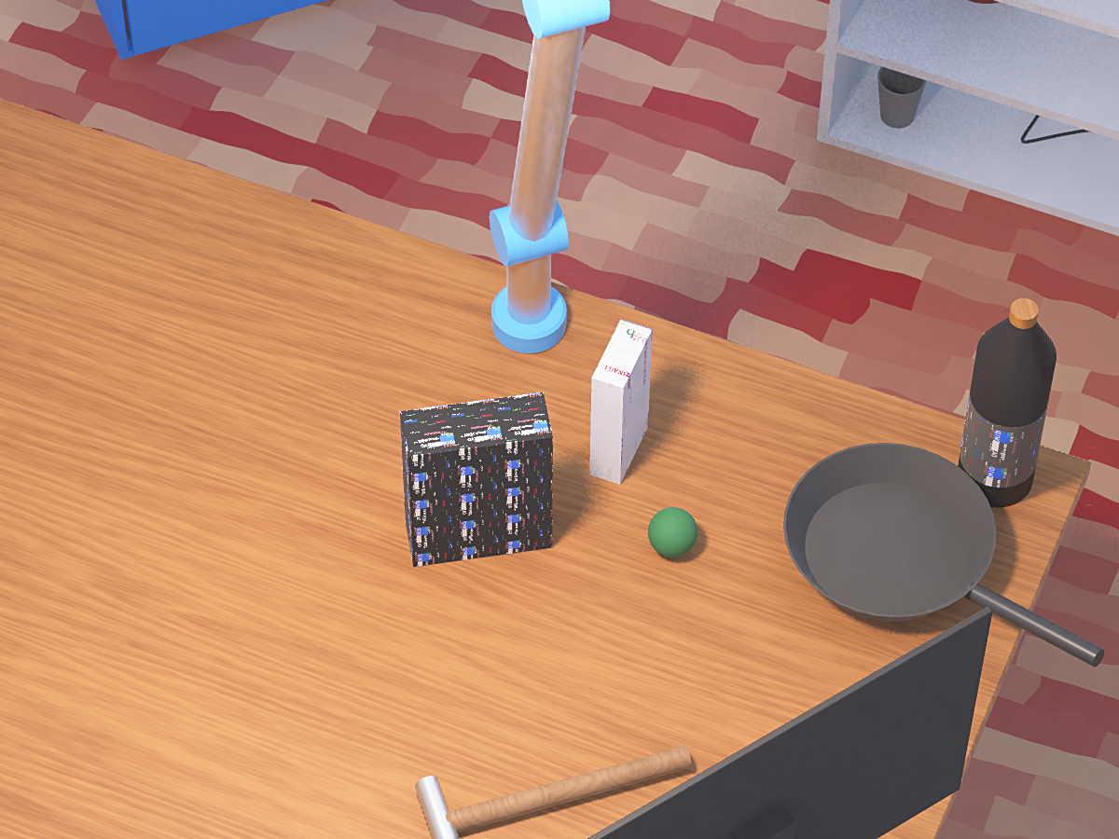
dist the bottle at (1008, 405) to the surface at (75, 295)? ~1.13 m
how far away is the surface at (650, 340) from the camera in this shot ~4.01 m
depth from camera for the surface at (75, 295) ~4.26 m
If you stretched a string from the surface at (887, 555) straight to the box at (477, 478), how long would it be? ~0.49 m
